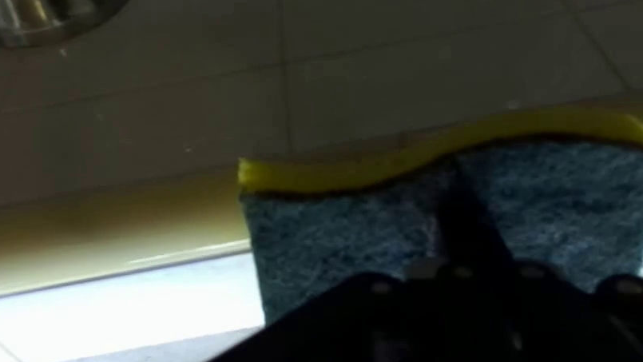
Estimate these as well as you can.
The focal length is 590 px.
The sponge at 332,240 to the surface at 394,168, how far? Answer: The sponge at 332,240 and the surface at 394,168 are 27 millimeters apart.
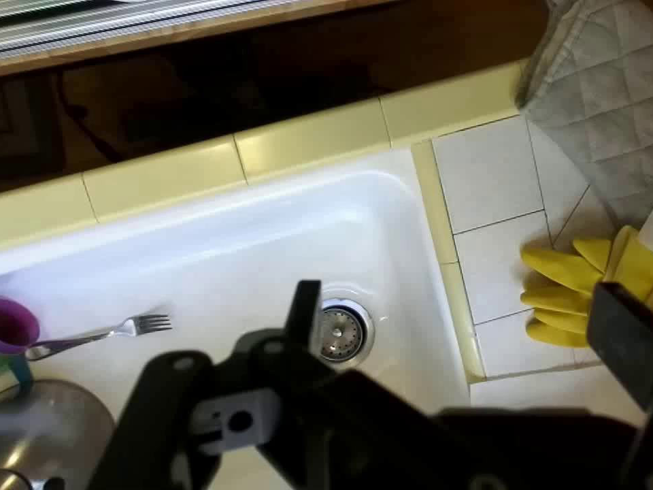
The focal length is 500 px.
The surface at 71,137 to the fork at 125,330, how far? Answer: The surface at 71,137 and the fork at 125,330 are 809 millimeters apart.
